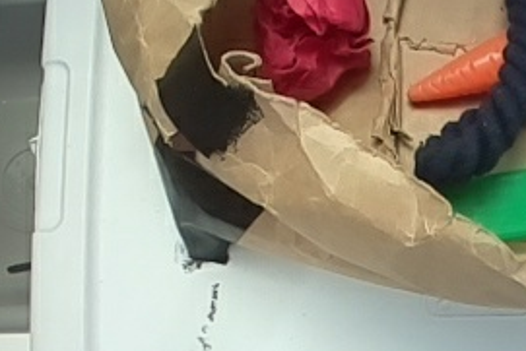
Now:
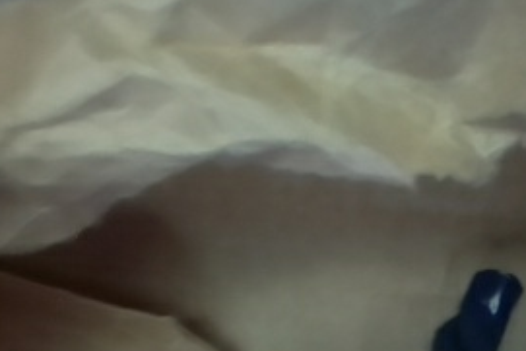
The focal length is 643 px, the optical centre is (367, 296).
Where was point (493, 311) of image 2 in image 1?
out of view
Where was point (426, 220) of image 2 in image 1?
out of view
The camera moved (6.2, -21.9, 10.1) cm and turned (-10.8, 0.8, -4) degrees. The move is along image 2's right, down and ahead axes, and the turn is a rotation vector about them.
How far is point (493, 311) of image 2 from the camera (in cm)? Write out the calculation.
In image 1: out of view, so can't triangulate
Depth by eye ≈ 14.7 cm
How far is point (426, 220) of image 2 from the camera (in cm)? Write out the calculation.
In image 1: out of view, so can't triangulate
Depth by eye ≈ 14.9 cm
